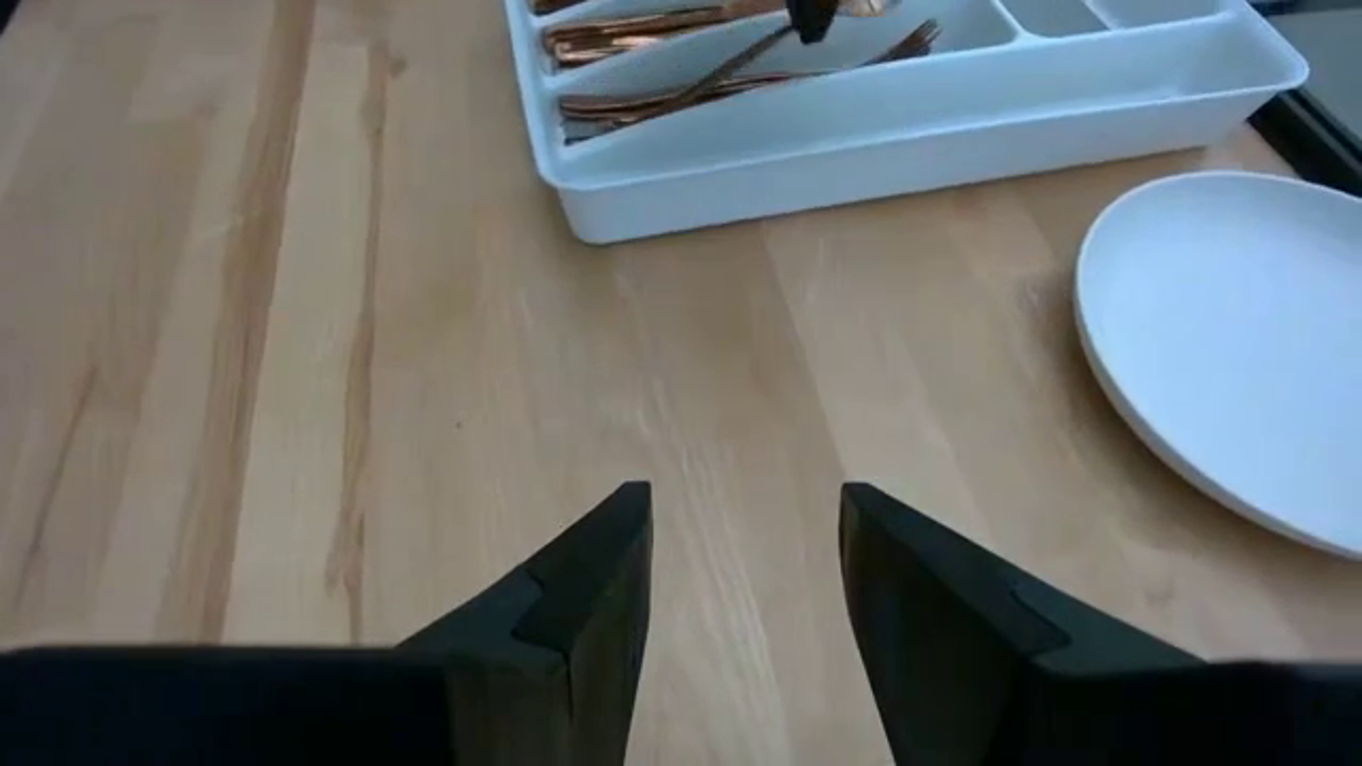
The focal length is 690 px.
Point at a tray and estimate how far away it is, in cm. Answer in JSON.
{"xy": [894, 107], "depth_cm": 35.6}
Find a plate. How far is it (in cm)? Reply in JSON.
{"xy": [1233, 339], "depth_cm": 30.2}
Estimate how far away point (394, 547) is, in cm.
25.5
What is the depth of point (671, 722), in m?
0.225
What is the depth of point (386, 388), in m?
0.291
